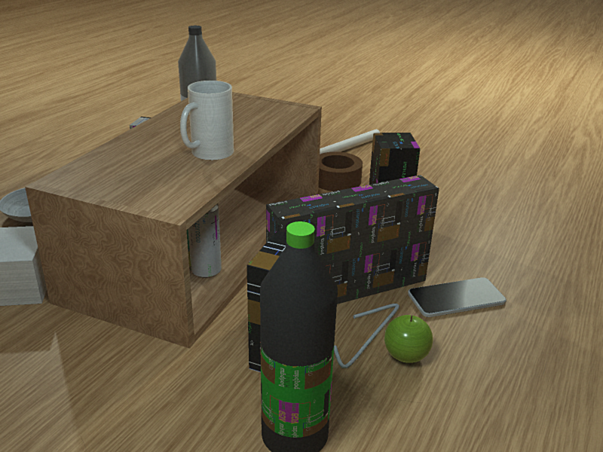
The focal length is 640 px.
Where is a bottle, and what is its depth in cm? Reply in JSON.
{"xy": [297, 346], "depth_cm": 70.9}
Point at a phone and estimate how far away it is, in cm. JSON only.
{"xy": [456, 297], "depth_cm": 109.5}
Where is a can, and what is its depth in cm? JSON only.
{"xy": [206, 245], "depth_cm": 107.6}
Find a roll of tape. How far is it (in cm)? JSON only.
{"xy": [339, 176], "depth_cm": 142.7}
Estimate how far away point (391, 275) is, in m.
1.104
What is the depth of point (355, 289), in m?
1.083
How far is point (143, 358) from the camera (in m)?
0.956
